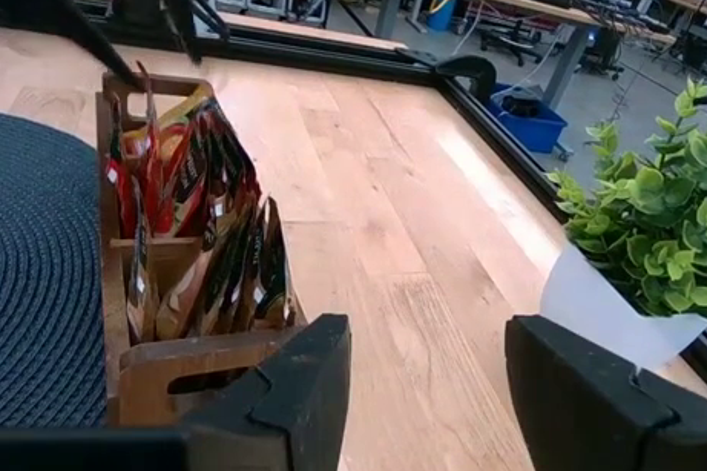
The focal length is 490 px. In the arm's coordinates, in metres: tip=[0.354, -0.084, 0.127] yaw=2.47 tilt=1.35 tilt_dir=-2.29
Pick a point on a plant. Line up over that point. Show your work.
Plant: at (675, 221)
Going straight down, the gripper lands: below the picture
Error right in the picture ≈ 0.134 m
Error up in the picture ≈ 0.117 m
Picture right, in the arm's axes = (cos(yaw), sin(yaw)) = (cos(2.47), sin(2.47)) = (-0.783, 0.622)
Picture up, in the arm's axes = (-sin(yaw), cos(yaw)) = (-0.622, -0.783)
Move = error right × picture right + error up × picture up = 0.134 × (-0.783, 0.622) + 0.117 × (-0.622, -0.783) = (-0.178, -0.008) m
Target = tip + move = (0.354, -0.084) + (-0.178, -0.008) = (0.176, -0.092) m
Distance to move = √((-0.178)² + (-0.008)²) = 0.178 m
Lined up to begin with (within 0.02 m)? 0.178 ≥ 0.02, so no
